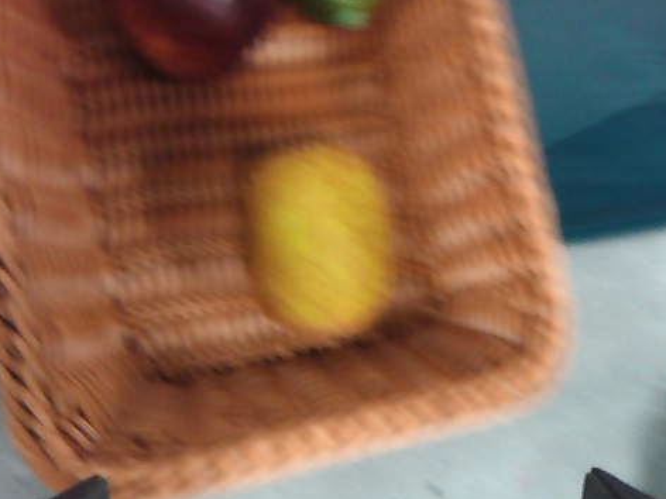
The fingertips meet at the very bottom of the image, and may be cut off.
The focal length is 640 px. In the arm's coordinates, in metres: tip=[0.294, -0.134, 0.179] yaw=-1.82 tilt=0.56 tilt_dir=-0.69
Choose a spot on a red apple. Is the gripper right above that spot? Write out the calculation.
Red apple: pixel (192, 38)
Spot straight below the gripper: (281, 465)
Error right in the picture: about -0.032 m
Error up in the picture: about 0.147 m
Picture right, in the arm's axes = (cos(yaw), sin(yaw)) = (cos(-1.82), sin(-1.82)) = (-0.247, -0.969)
Picture up, in the arm's axes = (-sin(yaw), cos(yaw)) = (0.969, -0.247)
Move = error right * picture right + error up * picture up = -0.032 * (-0.247, -0.969) + 0.147 * (0.969, -0.247) = (0.150, -0.005) m
New position = tip + move = (0.294, -0.134) + (0.150, -0.005) = (0.444, -0.139) m
Length of the move = sqrt(0.150^2 + (-0.005)^2) = 0.150 m
Lined up (within 0.02 m)? 0.150 >= 0.02, so no
